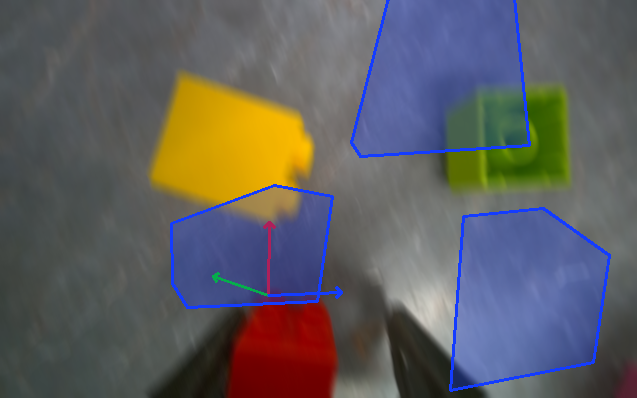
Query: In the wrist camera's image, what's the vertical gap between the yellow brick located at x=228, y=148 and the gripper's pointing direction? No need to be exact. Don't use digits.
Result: Up: seventy-one millimetres
